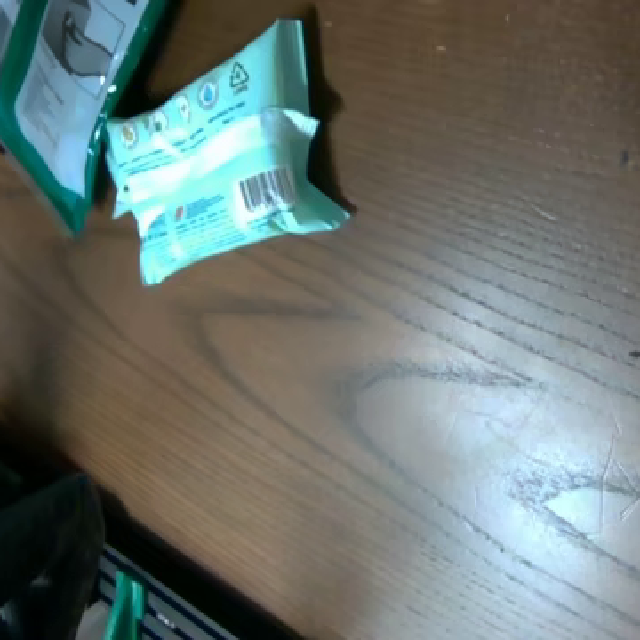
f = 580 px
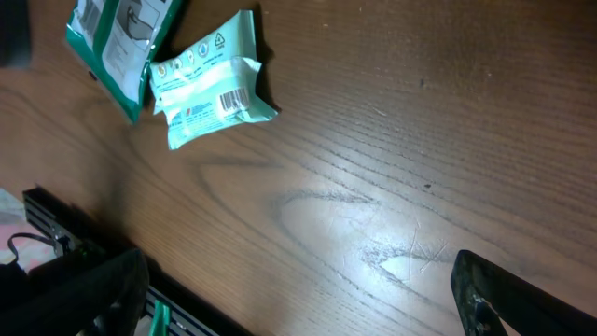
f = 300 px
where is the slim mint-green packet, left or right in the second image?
Left
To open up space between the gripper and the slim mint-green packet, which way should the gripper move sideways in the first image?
Right
